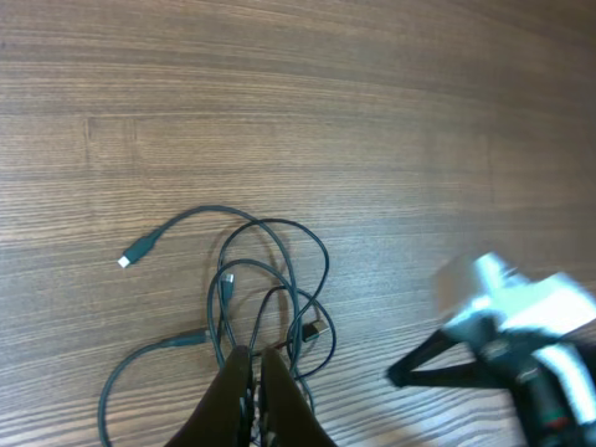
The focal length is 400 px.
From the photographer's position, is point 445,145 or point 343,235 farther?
point 445,145

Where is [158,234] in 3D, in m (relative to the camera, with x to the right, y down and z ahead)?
(-0.118, 0.009, 0.329)

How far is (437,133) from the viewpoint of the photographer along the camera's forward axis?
503mm

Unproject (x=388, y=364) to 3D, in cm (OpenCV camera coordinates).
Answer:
(9.4, 14.9, 43.4)

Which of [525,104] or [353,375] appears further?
[525,104]

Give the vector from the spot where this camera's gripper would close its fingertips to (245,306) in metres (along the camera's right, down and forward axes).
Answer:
(-0.038, 0.041, 0.267)

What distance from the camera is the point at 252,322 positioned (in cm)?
36.3

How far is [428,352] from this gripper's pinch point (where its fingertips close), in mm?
215

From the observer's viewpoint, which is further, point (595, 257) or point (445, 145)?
point (595, 257)

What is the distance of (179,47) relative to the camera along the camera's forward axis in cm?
35.5

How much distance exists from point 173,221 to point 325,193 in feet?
0.52

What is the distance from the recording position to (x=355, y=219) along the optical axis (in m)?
0.43

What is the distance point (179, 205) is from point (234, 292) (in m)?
0.09

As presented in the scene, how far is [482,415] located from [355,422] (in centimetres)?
18.5

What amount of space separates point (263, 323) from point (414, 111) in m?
0.30

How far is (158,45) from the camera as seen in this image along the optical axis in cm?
34.6

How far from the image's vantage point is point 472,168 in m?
0.53

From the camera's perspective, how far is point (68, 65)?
0.31 metres

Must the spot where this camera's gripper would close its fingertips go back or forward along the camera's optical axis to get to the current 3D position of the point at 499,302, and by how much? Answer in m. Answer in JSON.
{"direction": "forward", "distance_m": 0.104}

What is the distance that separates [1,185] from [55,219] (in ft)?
0.14

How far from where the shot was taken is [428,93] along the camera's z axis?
19.80 inches

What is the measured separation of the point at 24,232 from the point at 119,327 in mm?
102

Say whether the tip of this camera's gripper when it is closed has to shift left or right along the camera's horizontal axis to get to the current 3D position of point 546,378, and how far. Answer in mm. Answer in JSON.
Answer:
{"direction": "right", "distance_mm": 136}

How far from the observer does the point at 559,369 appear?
0.22 metres

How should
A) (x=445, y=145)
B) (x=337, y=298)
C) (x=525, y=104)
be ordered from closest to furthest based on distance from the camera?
(x=337, y=298) < (x=445, y=145) < (x=525, y=104)

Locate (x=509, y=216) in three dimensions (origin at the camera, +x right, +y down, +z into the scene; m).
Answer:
(0.276, -0.009, 0.553)

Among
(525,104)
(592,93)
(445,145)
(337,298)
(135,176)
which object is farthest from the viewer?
(592,93)
